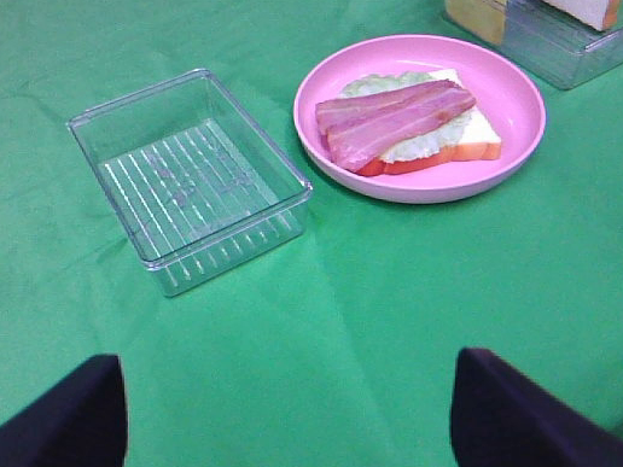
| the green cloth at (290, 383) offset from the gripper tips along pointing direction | 22.7 cm |
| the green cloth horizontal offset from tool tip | Right 0.6 cm |
